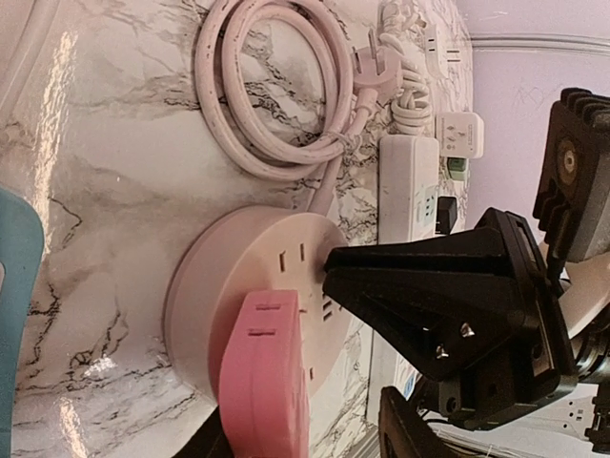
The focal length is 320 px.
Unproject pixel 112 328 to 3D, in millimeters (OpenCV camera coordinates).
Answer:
(-70, 33, 96)

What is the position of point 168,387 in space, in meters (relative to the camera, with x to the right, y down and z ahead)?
(-0.060, 0.064, 0.117)

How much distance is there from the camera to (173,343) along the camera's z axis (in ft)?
0.360

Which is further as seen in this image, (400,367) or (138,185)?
(400,367)

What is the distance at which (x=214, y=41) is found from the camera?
0.105 m

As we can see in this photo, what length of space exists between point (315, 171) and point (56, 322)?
5.78 inches

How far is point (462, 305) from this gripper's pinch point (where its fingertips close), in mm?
66

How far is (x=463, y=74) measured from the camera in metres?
0.522

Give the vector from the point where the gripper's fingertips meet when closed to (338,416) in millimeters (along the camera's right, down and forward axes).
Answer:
(24, 109, 166)

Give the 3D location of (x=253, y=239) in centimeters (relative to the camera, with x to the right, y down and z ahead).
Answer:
(-2.0, 0.1, 10.9)

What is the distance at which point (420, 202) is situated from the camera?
250 mm

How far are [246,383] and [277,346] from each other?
1.3 centimetres

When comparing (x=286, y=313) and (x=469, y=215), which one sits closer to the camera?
(x=286, y=313)

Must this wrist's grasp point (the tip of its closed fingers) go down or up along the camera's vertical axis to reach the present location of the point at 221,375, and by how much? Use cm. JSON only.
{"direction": "up", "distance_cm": 1.9}

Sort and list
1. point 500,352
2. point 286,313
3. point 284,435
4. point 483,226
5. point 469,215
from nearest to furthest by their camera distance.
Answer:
point 284,435, point 286,313, point 500,352, point 483,226, point 469,215

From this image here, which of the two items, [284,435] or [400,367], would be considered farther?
[400,367]

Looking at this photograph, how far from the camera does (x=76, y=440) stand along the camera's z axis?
0.267ft

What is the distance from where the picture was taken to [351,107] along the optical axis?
6.86 inches

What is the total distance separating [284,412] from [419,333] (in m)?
0.096

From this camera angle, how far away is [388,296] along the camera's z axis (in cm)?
12.7

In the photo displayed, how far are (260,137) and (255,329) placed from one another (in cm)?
7.8

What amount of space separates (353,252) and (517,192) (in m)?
0.654

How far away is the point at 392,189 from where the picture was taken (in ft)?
0.796

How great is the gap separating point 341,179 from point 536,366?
0.506ft

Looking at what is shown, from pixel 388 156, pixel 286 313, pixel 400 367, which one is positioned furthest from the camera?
pixel 400 367

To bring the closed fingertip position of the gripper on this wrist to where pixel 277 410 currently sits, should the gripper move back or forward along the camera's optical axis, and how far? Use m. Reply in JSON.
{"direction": "back", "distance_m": 0.026}

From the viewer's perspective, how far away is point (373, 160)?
238mm
